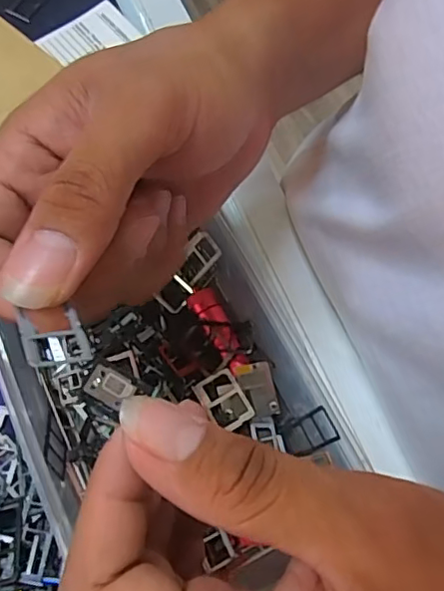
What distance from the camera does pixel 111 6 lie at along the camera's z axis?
345 mm

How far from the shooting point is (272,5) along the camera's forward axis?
0.233 m

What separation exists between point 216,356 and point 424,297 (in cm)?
9.5

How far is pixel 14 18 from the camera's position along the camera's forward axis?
13.58 inches

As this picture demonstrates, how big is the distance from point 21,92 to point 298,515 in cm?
28.0

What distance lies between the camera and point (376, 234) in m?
0.226

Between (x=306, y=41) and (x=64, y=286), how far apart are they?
174mm

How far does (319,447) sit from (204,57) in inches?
6.29

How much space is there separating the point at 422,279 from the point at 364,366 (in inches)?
2.83

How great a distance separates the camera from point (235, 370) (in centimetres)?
25.6

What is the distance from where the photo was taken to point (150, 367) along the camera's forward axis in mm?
258

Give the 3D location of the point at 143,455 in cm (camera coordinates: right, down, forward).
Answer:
(-2.0, 3.9, 13.8)

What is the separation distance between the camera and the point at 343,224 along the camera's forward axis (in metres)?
0.251

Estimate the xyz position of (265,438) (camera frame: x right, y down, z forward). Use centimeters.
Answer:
(1.8, 6.4, 26.0)

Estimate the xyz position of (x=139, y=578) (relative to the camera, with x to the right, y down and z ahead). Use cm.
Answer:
(-2.0, 6.7, 13.5)

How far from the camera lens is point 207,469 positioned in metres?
0.135

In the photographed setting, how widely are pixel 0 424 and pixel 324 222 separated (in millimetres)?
176

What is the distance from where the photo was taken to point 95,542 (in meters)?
0.135
